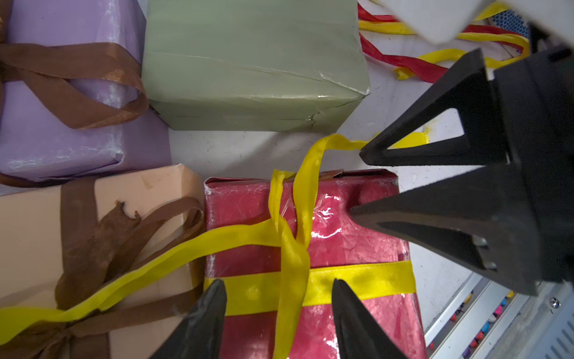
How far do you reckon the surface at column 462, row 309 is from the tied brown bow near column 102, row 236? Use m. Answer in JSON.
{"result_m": 0.326}
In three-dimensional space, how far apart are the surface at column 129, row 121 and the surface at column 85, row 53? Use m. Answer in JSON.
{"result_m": 0.049}
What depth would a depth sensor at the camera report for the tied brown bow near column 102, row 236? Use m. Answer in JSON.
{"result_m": 0.122}
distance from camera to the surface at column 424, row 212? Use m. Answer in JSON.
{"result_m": 0.085}
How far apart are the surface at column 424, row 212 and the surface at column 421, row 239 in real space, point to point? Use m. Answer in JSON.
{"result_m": 0.036}
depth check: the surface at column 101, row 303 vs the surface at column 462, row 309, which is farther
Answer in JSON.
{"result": "surface at column 462, row 309"}
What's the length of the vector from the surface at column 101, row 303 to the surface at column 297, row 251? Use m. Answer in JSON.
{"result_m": 0.114}
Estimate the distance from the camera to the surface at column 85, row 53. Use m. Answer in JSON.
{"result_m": 0.125}
